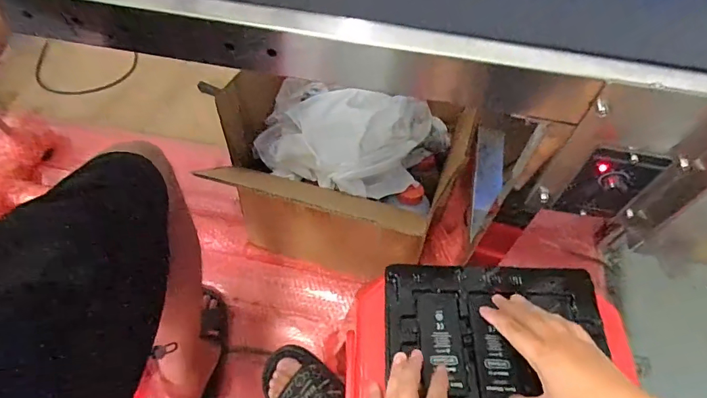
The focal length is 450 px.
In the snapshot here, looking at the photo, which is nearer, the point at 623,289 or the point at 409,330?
the point at 409,330

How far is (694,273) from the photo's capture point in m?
1.07

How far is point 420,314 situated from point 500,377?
0.10 meters

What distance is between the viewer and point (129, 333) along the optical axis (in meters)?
0.52

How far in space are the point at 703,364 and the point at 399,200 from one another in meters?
0.81

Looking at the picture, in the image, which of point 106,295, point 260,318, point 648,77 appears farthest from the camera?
point 260,318

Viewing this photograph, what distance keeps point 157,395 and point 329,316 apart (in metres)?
0.36

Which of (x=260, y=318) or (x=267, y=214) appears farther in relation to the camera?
(x=260, y=318)

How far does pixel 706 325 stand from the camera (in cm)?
102.5

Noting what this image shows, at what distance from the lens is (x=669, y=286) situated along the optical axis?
105.7 centimetres

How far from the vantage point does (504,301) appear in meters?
0.48

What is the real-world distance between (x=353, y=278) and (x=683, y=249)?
803mm

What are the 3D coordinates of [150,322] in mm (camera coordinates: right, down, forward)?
(-249, 151, 550)

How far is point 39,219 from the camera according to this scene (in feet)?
1.49

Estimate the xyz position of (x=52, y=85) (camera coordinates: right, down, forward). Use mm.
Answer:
(-883, -335, 1314)

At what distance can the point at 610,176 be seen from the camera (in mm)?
389

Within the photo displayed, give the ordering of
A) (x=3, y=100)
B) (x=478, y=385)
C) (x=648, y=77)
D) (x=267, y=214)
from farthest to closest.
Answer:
1. (x=3, y=100)
2. (x=267, y=214)
3. (x=478, y=385)
4. (x=648, y=77)

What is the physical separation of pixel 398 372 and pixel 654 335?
89.5cm

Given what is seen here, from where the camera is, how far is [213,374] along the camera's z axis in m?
0.89

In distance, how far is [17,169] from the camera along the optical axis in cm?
106.4

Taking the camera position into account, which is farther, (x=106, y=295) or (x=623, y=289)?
(x=623, y=289)

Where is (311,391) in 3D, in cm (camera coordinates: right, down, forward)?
(-6.2, 28.8, 66.9)

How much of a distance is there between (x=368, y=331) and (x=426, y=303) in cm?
7.2
